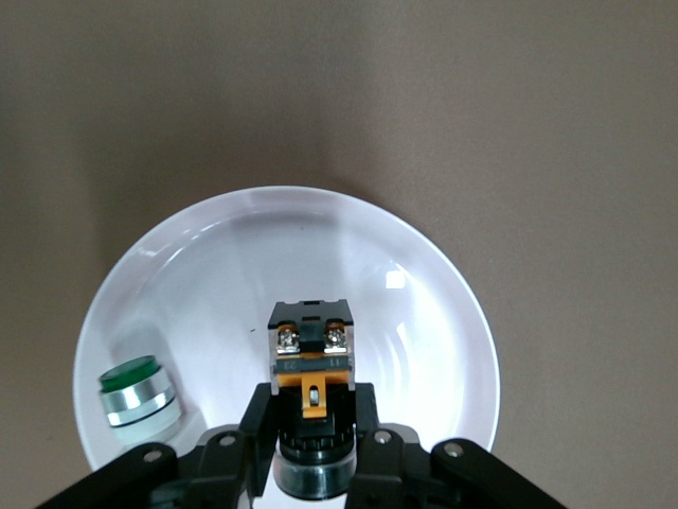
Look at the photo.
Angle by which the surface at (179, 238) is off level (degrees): 36°
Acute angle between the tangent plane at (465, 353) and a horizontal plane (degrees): 24°
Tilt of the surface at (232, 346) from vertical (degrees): 89°
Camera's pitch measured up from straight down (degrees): 7°
